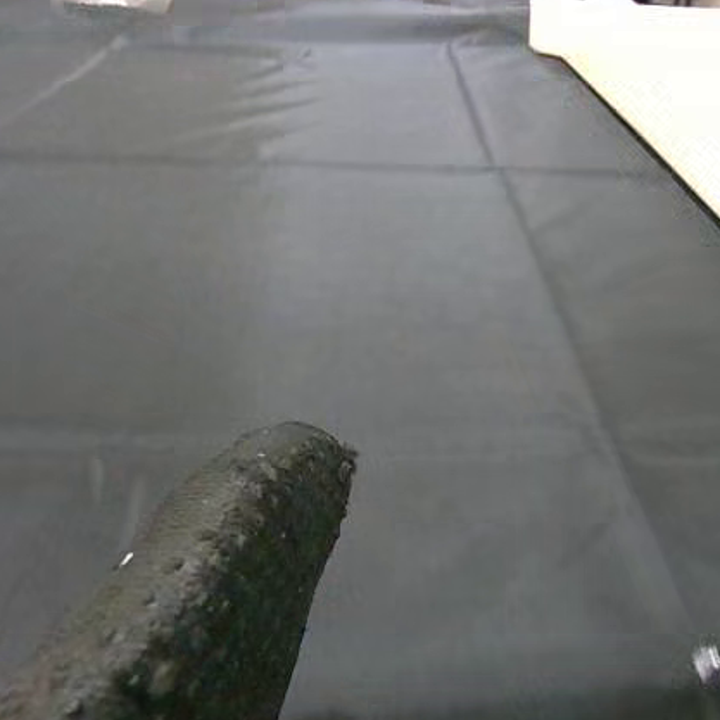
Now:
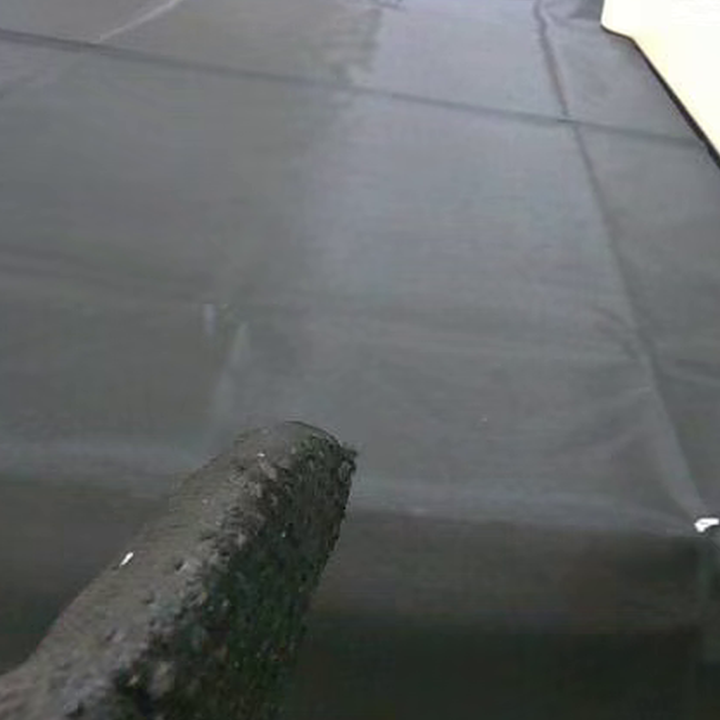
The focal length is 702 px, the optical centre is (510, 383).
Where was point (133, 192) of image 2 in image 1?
[6, 326]
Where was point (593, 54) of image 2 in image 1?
[512, 89]
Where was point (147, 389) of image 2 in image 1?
[19, 592]
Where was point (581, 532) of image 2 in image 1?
[562, 697]
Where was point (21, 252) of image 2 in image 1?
out of view
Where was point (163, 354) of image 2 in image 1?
[40, 539]
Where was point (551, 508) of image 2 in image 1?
[523, 670]
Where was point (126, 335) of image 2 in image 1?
out of view
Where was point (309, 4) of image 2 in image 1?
[207, 71]
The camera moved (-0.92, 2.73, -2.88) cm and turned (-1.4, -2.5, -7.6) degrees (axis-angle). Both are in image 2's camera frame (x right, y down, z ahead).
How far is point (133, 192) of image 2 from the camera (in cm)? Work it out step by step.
In image 1: (6, 326)
Lens distortion: small
Corrected for the turn = (6, 326) rotated by (1.4, 2.5, 7.6) degrees = (62, 248)
Shift in x = 62 - 133 = -71 px
Pixels from centre = 62 - 510 = -448 px
Depth = (focal length * move right - pixels from centre * move ahead) / shift = (702 * (-0.92) - (-448) * (-2.88)) / (-71) = (-645.84 - 1290.24) / (-71) = -1936.08 / (-71) = 27.3 cm
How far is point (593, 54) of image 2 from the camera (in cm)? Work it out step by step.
In image 1: (512, 89)
Lens distortion: small
Corrected for the turn = (512, 89) rotated by (1.4, 2.5, 7.6) degrees = (583, 73)
Shift in y = 73 - 54 = 19 px
Pixels from centre = 73 - 383 = -310 px
Depth = (focal length * move down - pixels from centre * move ahead) / shift = (702 * 2.73 - (-310) * (-2.88)) / 19 = (1916.46 - 892.8) / 19 = 1023.66 / 19 = 53.9 cm
